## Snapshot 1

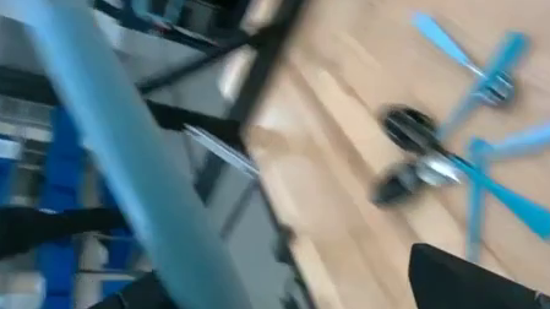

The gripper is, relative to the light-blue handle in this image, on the left.
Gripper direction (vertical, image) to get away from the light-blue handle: down.
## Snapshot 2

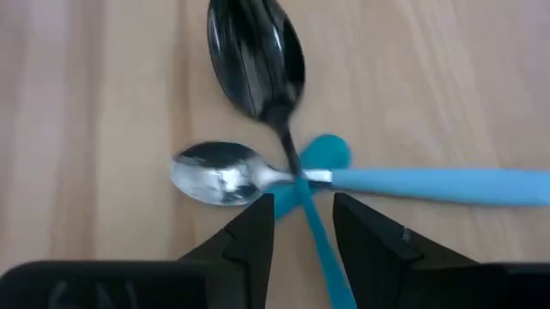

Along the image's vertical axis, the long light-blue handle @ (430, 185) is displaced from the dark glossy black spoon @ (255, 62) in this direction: down.
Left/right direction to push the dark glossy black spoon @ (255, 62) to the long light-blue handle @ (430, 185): right.
